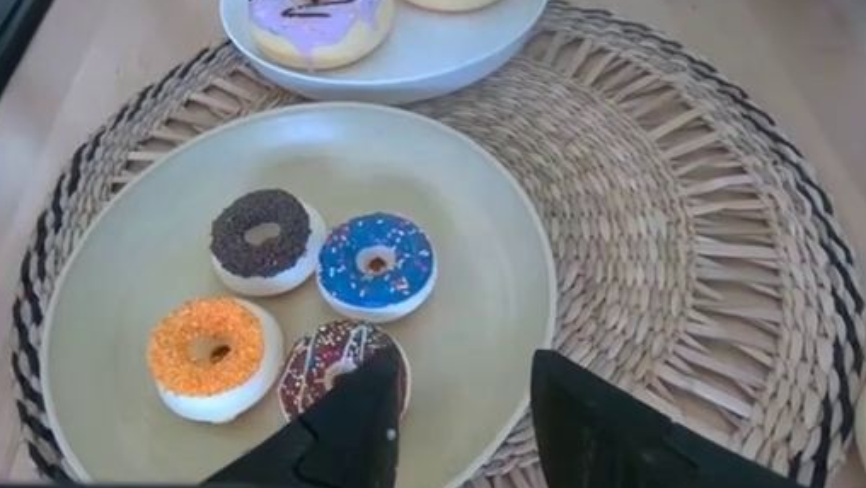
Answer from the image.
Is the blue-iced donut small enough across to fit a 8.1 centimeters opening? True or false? True.
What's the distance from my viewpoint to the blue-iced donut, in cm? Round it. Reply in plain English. 22 centimeters from the camera.
